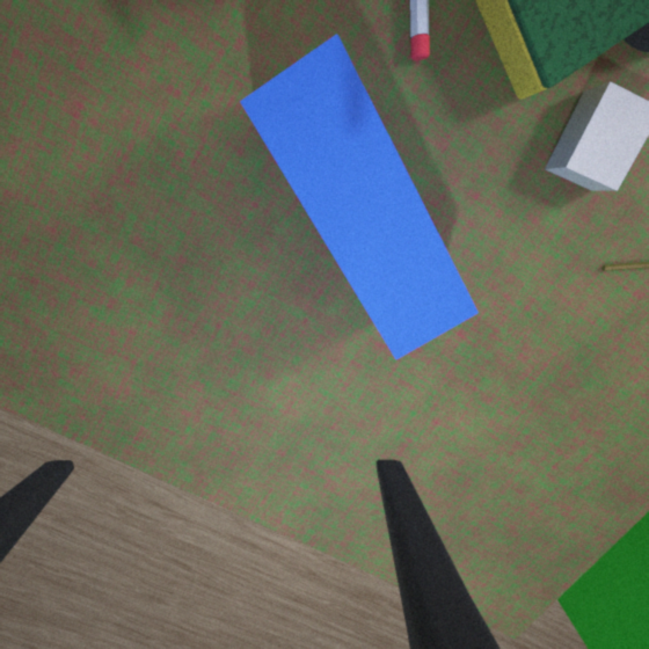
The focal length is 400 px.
### What's the distance from my viewpoint to the spot at [330, 117]?
1) 5 inches 2) 7 inches
2) 7 inches

### From the camera, how far is the block at [361, 196]?
1) 4 inches 2) 8 inches
2) 8 inches

### Please report the distance between the lens and the spot at [495, 500].
1) 8 inches 2) 14 inches
2) 14 inches

### Compute the norm of the vector from the spot at [437, 82] to the block at [361, 196].
1) 4 inches 2) 2 inches 3) 3 inches 4) 1 inch
1) 4 inches

### Pick the nearer of the spot at [437, 82] and the spot at [265, 611].
1) the spot at [265, 611] 2) the spot at [437, 82]
2) the spot at [437, 82]

### Quick one: depth of the spot at [253, 461]?
1) 4 inches 2) 13 inches 3) 5 inches 4) 8 inches
2) 13 inches

### Tell me the distance from the viewpoint to the spot at [465, 196].
1) 21 inches 2) 11 inches
2) 11 inches

